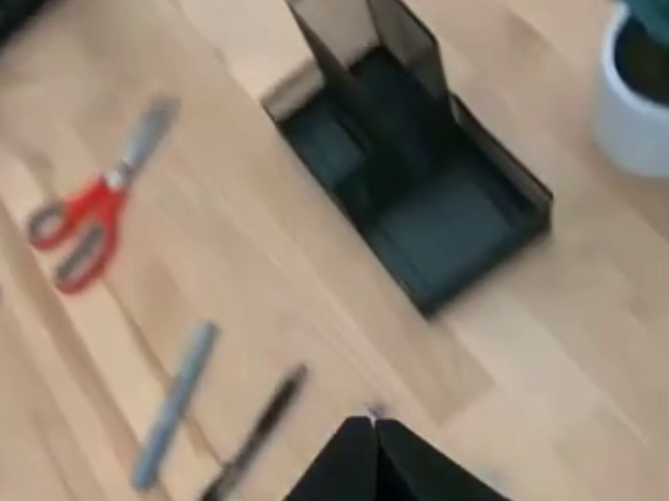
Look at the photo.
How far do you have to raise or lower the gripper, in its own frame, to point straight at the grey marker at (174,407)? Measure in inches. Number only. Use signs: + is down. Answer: 6.3
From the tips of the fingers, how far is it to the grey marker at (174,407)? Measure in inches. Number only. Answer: 14.9
